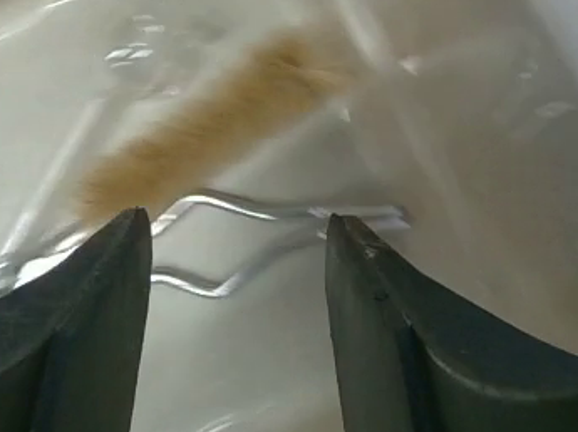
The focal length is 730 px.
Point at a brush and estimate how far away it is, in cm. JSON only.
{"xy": [299, 71], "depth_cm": 23.7}
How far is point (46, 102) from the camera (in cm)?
24.3
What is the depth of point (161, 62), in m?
0.240
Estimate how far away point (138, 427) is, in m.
0.242
